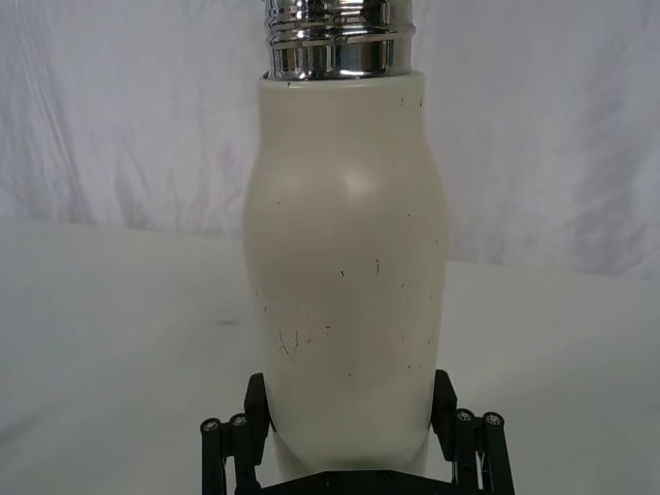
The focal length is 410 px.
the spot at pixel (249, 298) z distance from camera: 40.7 cm
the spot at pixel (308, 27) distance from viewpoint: 9.8 cm
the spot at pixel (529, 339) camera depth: 32.7 cm
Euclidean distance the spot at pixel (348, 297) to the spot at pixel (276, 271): 2.1 cm
